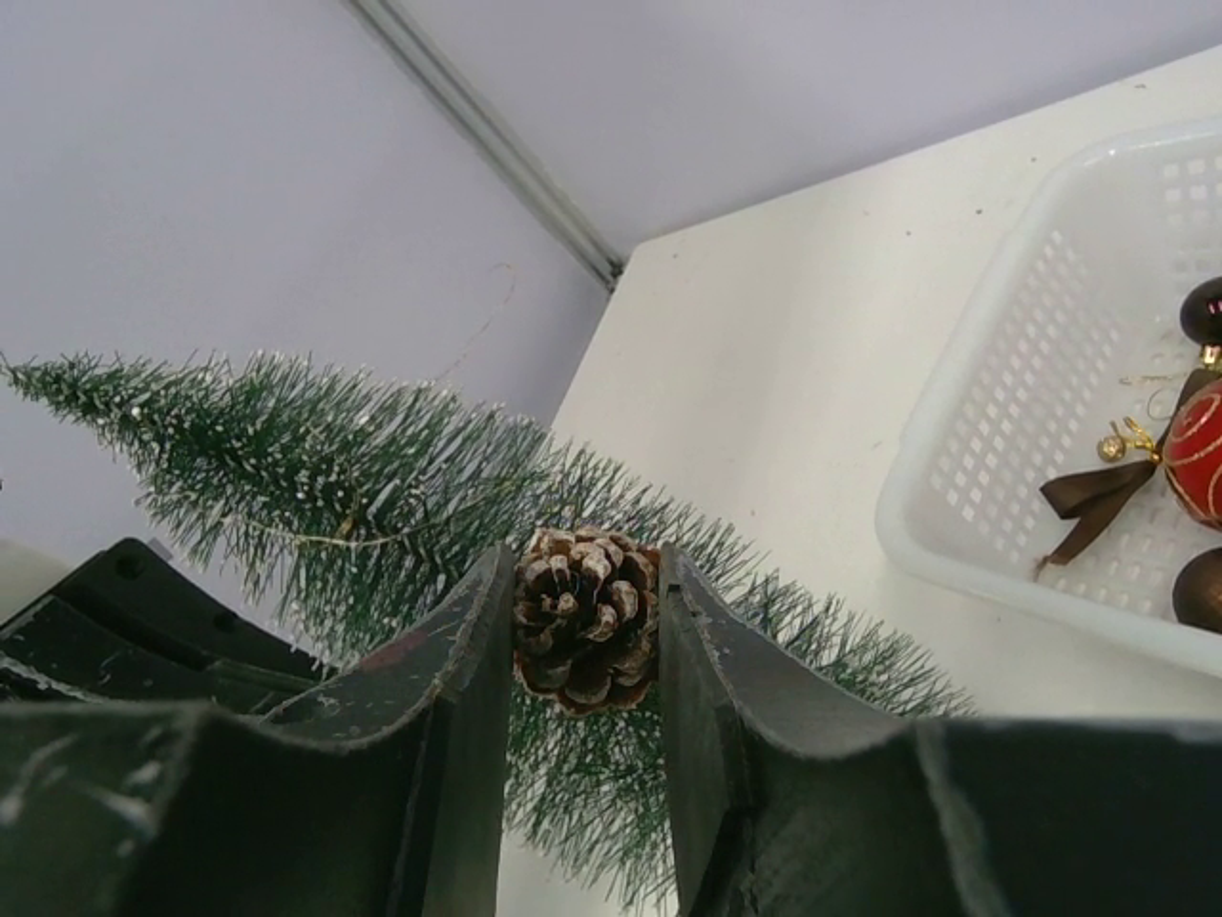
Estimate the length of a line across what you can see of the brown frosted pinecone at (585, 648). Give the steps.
True size ≈ 3.4 cm
Edges: (584, 715), (588, 530)
Size in pixels = √((588 − 584)² + (715 − 530)²) = 185 px
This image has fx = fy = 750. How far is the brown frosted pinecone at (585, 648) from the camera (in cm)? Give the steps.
Distance = focal length × true size ÷ size in pixels = 750 × 3.4 ÷ 185 = 13.8 cm
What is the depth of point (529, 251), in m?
0.871
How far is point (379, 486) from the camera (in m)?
0.181
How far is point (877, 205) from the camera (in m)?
0.647
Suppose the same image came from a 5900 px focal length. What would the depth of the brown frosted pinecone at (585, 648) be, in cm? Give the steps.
Distance = focal length × true size ÷ size in pixels = 5900 × 3.4 ÷ 185 = 108.4 cm
